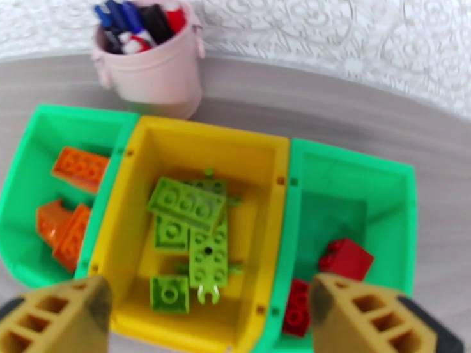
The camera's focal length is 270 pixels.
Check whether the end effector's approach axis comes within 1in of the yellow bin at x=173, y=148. No
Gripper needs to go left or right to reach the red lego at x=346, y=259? Right
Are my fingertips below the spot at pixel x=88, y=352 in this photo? No
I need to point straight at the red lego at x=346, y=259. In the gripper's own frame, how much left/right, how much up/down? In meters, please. 0.112m right; 0.080m down
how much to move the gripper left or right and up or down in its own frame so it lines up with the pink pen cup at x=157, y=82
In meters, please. 0.051m left; 0.043m up
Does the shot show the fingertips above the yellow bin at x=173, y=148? No
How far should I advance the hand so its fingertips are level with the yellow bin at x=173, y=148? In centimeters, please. 14.8cm
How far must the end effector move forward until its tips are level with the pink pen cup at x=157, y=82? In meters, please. 0.173m
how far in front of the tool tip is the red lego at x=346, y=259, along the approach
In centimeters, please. 7.8cm
